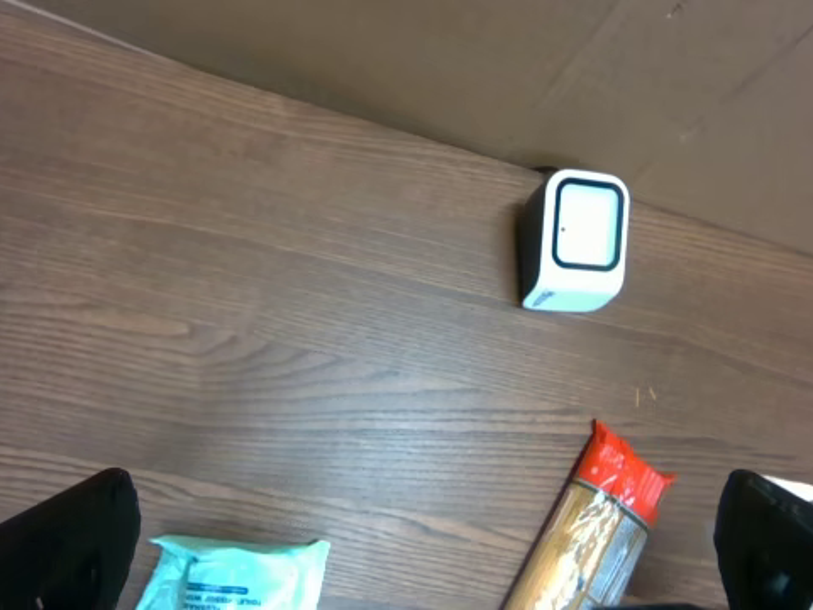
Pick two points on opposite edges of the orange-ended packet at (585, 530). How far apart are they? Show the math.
Actual size ≈ 9.2 cm
Opposite edges: (553, 515), (638, 557)
Apparent size = √((638 - 553)² + (557 - 515)²) = 95 px
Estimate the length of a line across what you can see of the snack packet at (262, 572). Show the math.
Actual size ≈ 12.4 cm
Opposite edges: (154, 572), (322, 572)
Apparent size = 322 - 154 = 168 px
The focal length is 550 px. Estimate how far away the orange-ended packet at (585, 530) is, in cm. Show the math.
Depth = focal length × actual size / apparent size = 550 × 9.2 / 95 = 53.3 cm
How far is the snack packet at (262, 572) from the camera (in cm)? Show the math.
Depth = focal length × actual size / apparent size = 550 × 12.4 / 168 = 40.6 cm
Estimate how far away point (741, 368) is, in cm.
61.2
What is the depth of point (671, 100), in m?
0.490
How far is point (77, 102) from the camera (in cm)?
50.9
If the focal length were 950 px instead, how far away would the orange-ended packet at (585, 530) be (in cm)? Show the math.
Depth = focal length × actual size / apparent size = 950 × 9.2 / 95 = 92.0 cm
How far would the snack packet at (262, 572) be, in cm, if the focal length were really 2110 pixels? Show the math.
Depth = focal length × actual size / apparent size = 2110 × 12.4 / 168 = 155.7 cm
